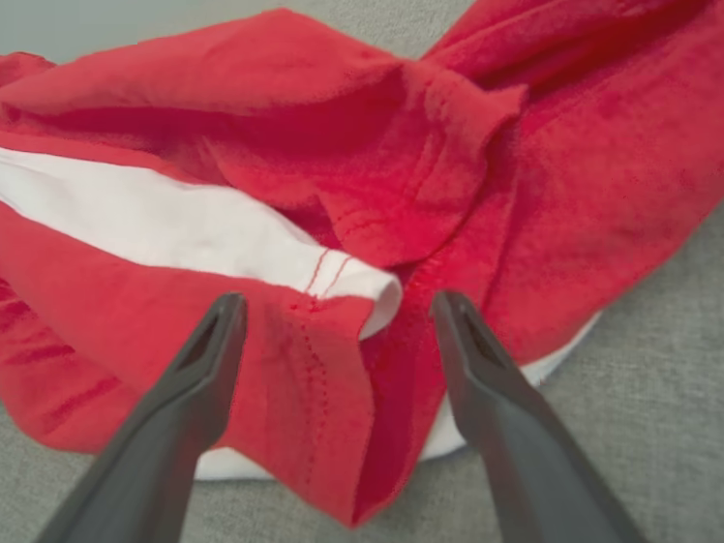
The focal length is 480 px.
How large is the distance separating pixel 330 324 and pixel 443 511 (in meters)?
0.04

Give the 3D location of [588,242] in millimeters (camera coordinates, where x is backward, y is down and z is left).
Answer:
(-108, -6, -49)

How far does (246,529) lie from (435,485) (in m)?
0.05

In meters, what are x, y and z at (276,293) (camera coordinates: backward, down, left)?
(-0.104, 0.005, 0.019)

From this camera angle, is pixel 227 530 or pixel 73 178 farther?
pixel 73 178

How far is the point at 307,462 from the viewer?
103 millimetres

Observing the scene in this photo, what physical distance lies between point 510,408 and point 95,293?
0.386 feet

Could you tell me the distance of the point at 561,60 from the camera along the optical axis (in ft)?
0.38

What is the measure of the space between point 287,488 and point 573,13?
121mm

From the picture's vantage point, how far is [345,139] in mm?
121

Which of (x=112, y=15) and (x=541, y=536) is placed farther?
(x=112, y=15)

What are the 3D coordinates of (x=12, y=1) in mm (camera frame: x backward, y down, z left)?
(-831, -511, 658)

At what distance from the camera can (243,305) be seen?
100 millimetres

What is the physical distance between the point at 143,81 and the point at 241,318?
95 millimetres

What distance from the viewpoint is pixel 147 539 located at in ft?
0.19

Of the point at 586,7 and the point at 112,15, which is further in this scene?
the point at 112,15

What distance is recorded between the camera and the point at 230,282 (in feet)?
0.38

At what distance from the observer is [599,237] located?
0.11m

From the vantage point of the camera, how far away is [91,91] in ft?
0.54

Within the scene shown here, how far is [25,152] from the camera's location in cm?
18.5

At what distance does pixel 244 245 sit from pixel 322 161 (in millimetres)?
31

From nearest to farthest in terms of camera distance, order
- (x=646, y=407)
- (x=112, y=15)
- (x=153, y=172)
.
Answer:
(x=646, y=407)
(x=153, y=172)
(x=112, y=15)

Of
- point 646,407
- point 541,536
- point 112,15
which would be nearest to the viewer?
point 541,536
